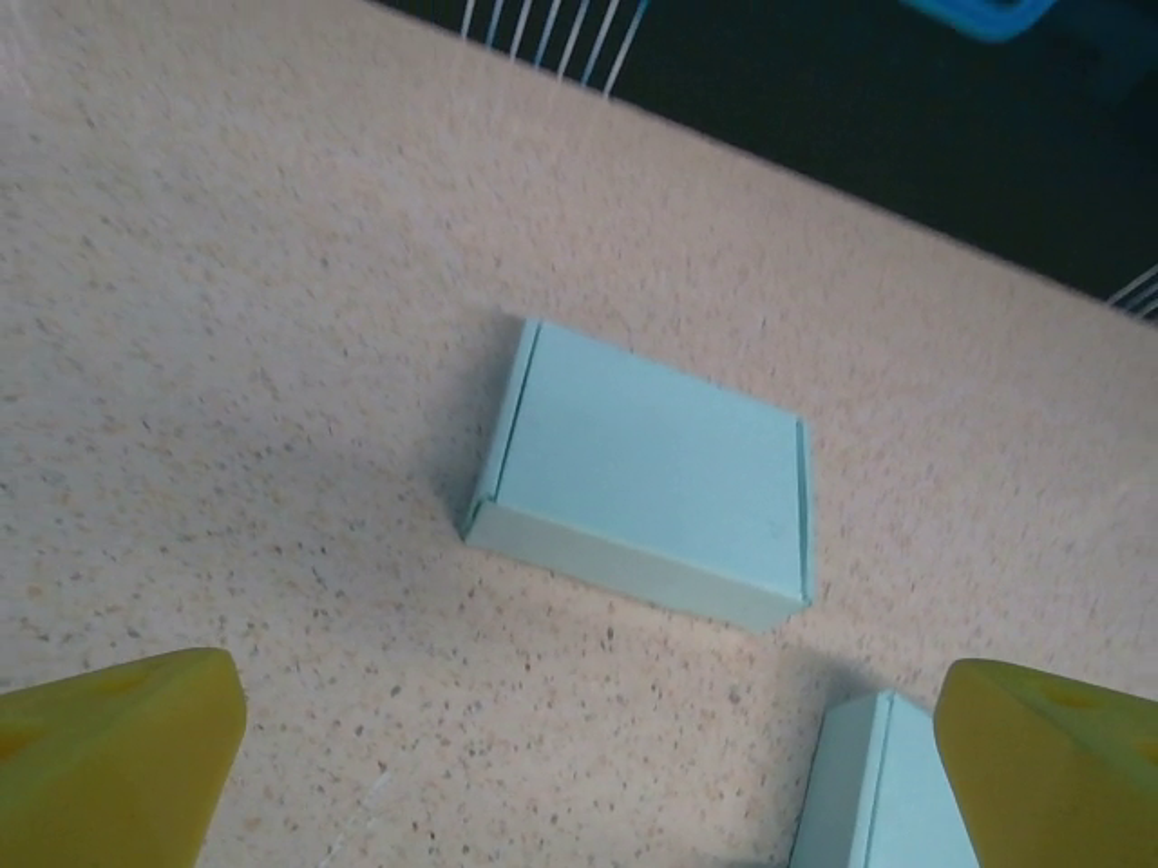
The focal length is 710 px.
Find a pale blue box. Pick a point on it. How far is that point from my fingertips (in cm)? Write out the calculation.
Where the fingertips would meet: at (588, 691), depth ≈ 9.3 cm
Pale blue box: at (641, 480), depth ≈ 30.8 cm
Forward = object depth - fingertip depth = 30.8 - 9.3 = 21.5 cm
Right of the fingertips ≈ 2.6 cm
Down from the fingertips ≈ -1.4 cm
Total distance = √(forward² + right² + down²) = √(21.5² + 2.6² + (-1.4)²) = 21.7 cm
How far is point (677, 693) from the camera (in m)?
0.309
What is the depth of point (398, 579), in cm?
29.2
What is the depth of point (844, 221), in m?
0.557
